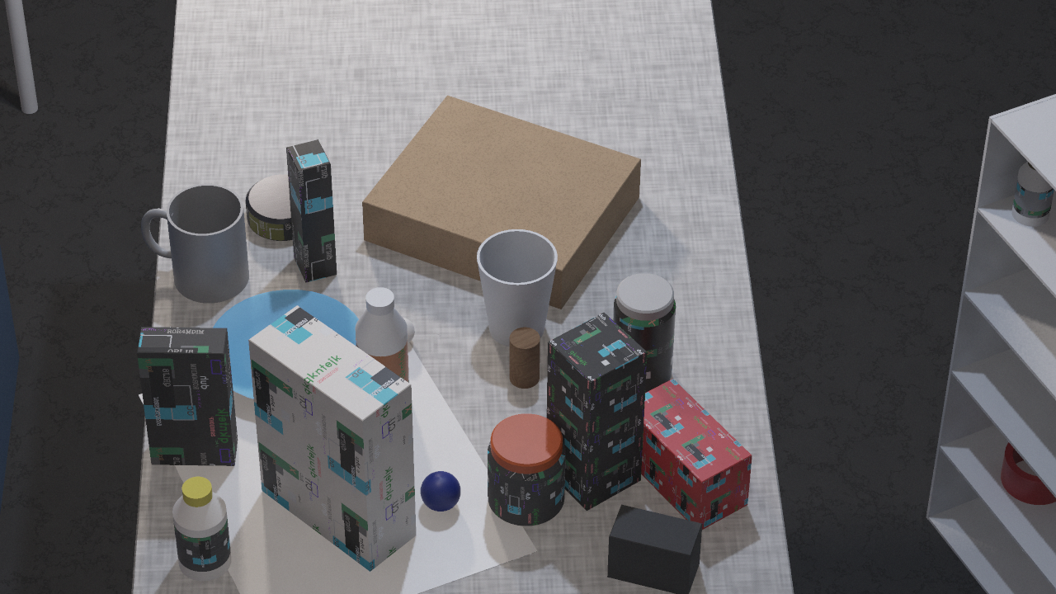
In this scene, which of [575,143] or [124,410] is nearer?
[575,143]

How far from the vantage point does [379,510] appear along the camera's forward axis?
2897 mm

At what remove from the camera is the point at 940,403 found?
4.39 metres

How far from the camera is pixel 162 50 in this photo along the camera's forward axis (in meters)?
4.99

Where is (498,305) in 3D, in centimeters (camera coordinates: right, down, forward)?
(-3.2, 1.0, 313.2)

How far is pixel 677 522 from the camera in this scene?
9.553ft

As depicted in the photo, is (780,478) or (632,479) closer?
(632,479)

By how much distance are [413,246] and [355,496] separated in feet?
1.54

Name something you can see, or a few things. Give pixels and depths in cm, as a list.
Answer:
- jar (648,322): 305.3 cm

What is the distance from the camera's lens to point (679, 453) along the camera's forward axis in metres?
2.96

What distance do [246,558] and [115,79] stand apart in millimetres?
2117

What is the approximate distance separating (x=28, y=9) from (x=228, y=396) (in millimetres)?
2247

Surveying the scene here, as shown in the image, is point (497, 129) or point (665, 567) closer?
point (665, 567)

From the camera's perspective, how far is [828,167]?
477.8 centimetres

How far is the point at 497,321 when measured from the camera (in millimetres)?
3156

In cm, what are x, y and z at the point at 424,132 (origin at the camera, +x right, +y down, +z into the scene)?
(-12.2, -19.4, 334.8)

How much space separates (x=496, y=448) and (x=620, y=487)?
16.2 cm

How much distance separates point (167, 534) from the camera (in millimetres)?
2983
